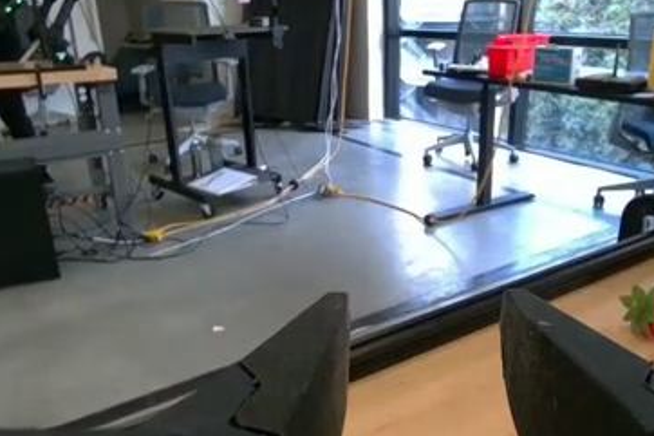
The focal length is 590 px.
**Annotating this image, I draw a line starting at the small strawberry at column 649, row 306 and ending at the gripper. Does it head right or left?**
left

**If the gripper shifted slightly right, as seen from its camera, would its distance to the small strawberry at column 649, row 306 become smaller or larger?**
smaller

